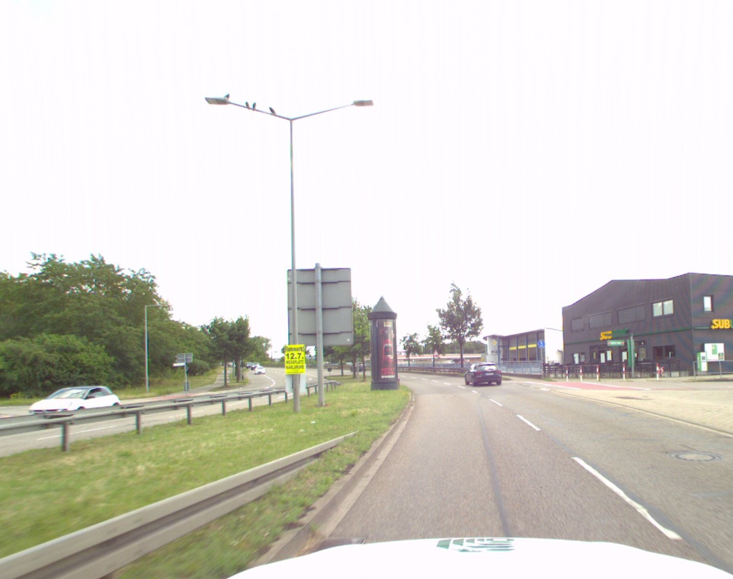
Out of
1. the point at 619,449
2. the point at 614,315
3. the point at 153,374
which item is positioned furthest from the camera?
the point at 153,374

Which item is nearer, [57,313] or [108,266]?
[57,313]

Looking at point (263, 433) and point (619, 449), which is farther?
point (263, 433)

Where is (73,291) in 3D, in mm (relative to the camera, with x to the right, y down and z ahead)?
(-30053, 807, 59095)

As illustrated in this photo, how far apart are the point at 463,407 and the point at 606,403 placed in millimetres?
4907

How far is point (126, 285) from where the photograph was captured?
6135cm

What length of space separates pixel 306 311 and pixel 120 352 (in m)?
42.2

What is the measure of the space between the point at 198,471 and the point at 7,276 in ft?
217

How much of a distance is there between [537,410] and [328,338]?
8900mm

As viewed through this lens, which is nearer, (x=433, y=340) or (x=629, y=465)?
(x=629, y=465)

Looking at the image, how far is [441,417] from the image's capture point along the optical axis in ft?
43.8

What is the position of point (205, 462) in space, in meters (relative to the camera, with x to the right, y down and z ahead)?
(-2.49, 2.76, 8.05)

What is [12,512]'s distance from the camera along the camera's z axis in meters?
5.90

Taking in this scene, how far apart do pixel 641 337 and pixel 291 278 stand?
29.5 metres

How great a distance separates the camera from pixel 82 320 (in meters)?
54.5

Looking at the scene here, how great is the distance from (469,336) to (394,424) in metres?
38.2

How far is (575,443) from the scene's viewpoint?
7.67 metres

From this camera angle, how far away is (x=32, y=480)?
7.80 meters

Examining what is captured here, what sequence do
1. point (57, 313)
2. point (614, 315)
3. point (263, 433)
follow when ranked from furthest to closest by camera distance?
point (57, 313)
point (614, 315)
point (263, 433)

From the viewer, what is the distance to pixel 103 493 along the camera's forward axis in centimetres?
642

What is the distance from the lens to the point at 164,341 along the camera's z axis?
58655 millimetres

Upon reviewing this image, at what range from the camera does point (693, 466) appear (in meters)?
5.41

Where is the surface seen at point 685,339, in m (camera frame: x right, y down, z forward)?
(22.91, 3.29, 30.20)
